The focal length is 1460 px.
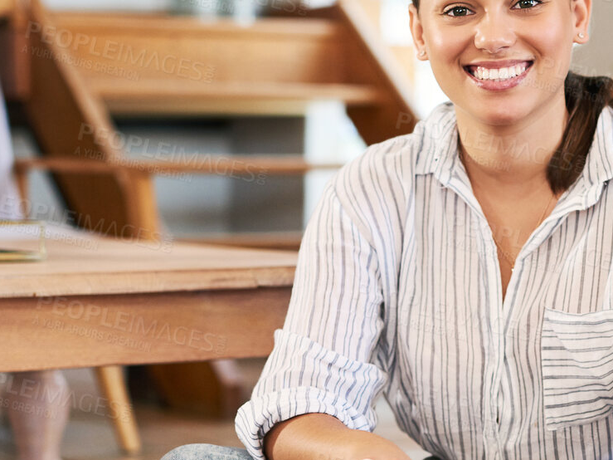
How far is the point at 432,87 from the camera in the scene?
5274mm

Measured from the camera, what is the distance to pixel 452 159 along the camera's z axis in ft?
4.92

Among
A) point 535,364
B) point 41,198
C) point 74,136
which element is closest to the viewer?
point 535,364

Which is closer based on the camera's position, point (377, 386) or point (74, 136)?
point (377, 386)

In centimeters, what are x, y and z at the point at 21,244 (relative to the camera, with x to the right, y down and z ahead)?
(-43, 2, 227)

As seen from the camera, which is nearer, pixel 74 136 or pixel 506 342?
pixel 506 342

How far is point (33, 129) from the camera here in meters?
4.25

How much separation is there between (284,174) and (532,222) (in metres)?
3.93

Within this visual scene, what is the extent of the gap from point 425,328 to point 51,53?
280 cm

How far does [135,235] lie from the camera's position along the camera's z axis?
11.4ft

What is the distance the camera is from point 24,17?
165 inches

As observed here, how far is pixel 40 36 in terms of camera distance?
4174 mm

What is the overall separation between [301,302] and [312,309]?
0.6 inches

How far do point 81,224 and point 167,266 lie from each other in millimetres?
2219

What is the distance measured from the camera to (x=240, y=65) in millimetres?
4529

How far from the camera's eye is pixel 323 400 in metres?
1.38

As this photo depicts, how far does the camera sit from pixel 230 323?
5.84ft

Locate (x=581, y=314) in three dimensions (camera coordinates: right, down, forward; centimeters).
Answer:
(27, 8, 140)

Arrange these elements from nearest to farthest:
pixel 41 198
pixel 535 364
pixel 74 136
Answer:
pixel 535 364 → pixel 74 136 → pixel 41 198

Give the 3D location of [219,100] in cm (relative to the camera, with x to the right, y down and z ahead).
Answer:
(-25, -38, 439)

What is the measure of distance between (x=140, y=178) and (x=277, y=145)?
6.80 ft

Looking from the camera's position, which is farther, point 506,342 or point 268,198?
point 268,198

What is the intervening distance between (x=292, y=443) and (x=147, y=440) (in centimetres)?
214
